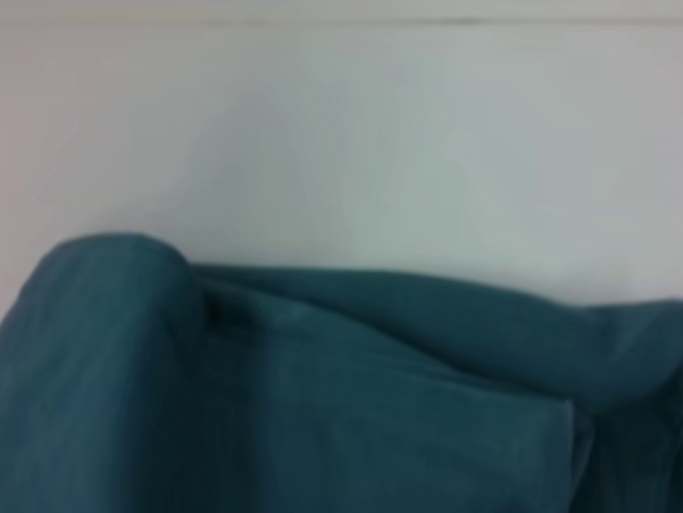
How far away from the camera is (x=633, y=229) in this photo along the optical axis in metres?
0.255

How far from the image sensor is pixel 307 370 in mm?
262

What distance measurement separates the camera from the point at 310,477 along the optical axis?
24.5cm

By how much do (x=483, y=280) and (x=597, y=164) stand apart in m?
0.066

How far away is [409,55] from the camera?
327 mm

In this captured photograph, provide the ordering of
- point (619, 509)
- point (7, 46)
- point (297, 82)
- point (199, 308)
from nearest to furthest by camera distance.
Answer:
point (619, 509) → point (199, 308) → point (297, 82) → point (7, 46)

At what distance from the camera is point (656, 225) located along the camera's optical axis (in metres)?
0.253

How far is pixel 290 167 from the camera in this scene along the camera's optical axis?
1.030 ft

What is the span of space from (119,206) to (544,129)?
0.197 m

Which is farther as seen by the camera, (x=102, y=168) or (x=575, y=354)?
(x=102, y=168)

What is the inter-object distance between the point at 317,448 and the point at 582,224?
0.425 ft

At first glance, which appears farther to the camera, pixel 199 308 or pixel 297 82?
pixel 297 82

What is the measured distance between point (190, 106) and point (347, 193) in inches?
4.22

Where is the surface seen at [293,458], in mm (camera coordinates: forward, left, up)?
(249, 17, -73)

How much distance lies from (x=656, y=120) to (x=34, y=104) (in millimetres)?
316

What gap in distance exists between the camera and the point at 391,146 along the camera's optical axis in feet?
0.997

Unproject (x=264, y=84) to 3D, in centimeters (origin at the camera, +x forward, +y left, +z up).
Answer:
(34.5, 3.8, 8.5)

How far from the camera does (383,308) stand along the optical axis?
0.871ft

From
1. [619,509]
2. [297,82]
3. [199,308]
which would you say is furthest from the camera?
[297,82]

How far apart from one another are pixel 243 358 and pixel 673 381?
0.154 metres

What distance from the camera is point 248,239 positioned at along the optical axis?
301mm

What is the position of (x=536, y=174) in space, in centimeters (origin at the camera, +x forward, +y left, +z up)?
(27.6, -7.9, 3.3)

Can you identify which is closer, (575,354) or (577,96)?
(575,354)
